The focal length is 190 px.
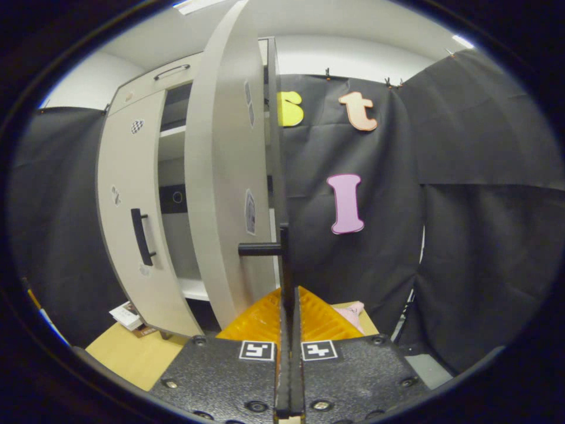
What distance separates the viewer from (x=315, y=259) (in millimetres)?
660

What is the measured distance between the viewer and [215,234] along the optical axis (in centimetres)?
10.0

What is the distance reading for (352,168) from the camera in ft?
2.197

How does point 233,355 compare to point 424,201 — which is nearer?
point 233,355

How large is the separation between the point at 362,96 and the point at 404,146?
0.312 meters

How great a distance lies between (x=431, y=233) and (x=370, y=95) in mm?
761

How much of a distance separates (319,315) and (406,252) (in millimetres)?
847

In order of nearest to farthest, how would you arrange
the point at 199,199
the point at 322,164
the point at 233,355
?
the point at 233,355
the point at 199,199
the point at 322,164

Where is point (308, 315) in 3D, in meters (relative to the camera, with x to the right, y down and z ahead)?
(0.015, 0.065, 0.092)

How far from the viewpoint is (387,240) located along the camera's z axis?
0.717 metres

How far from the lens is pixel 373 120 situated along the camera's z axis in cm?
67.4

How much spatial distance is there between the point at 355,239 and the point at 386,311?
0.507m

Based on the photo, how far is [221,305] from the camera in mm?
105

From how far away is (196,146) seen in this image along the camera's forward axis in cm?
9.5

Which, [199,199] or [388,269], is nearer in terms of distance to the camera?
[199,199]

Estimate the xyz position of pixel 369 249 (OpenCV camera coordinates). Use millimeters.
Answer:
(352, 162, 709)

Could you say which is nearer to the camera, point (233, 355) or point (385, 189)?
point (233, 355)

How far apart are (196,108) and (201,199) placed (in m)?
0.063

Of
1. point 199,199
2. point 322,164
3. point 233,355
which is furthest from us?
point 322,164

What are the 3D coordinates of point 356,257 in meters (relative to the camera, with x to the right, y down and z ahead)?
(0.290, 0.193, 0.698)

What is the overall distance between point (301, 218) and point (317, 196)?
0.337 feet

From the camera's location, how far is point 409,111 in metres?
0.684

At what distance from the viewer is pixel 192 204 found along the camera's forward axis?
98 millimetres
